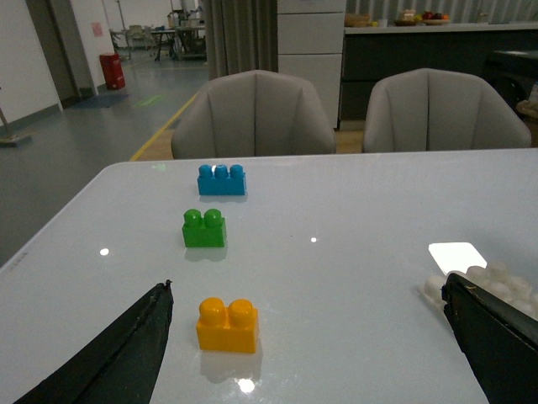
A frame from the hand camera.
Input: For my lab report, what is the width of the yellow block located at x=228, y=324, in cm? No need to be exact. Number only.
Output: 7
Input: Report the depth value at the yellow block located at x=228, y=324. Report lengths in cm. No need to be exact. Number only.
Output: 36
